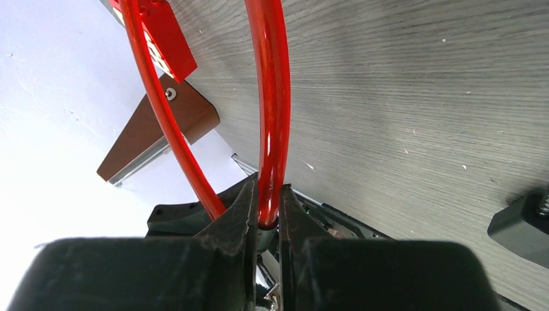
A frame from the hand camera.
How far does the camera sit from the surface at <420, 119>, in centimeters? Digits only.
15.0

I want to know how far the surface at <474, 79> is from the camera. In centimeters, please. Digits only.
11.2

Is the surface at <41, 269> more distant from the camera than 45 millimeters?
No

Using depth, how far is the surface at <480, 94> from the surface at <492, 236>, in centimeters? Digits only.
8.3

